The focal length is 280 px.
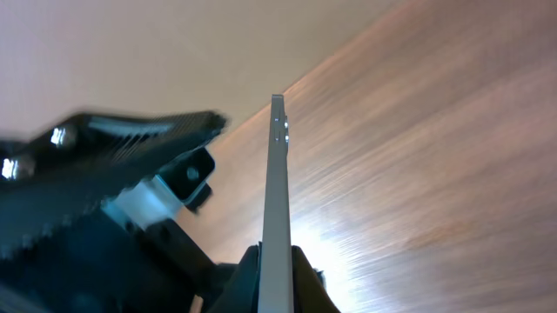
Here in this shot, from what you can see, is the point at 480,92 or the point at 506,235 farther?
the point at 480,92

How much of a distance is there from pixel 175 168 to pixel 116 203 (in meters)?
0.046

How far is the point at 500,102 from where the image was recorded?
346 millimetres

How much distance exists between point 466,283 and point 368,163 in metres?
0.195

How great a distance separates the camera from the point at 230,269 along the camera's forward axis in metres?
0.183

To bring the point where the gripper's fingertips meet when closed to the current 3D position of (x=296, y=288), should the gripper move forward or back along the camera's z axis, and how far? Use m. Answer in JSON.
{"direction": "back", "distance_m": 0.028}

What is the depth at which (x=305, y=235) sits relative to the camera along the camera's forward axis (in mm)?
478

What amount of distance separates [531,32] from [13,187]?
502 mm

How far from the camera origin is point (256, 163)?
24.52 inches

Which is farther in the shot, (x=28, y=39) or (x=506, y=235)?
(x=28, y=39)

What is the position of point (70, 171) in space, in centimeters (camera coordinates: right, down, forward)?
(-6.3, 0.5, 8.6)

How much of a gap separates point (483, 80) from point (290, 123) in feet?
1.085

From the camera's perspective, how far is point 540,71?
330 mm

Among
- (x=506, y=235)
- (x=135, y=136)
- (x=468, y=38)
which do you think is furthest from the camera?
(x=468, y=38)

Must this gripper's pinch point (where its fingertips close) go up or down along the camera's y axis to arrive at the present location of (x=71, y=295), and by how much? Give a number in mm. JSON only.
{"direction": "down", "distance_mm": 21}

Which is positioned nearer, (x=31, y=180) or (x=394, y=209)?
(x=31, y=180)

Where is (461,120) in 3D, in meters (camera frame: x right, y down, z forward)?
(0.246, -0.046, 0.370)

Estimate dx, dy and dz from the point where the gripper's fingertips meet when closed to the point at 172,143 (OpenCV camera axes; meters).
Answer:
(-0.033, -0.039, -0.005)

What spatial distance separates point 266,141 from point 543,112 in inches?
17.46

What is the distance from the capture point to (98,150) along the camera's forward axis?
116mm

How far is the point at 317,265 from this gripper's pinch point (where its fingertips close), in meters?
0.383

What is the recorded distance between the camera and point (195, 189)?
19.5 centimetres

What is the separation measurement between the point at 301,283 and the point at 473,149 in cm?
37.3

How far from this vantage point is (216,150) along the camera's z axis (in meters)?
0.747

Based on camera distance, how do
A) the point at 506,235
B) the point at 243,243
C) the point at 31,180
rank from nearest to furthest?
the point at 31,180
the point at 506,235
the point at 243,243

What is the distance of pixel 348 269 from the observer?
409 mm

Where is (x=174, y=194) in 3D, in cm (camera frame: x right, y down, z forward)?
(-6.5, 2.5, 18.2)
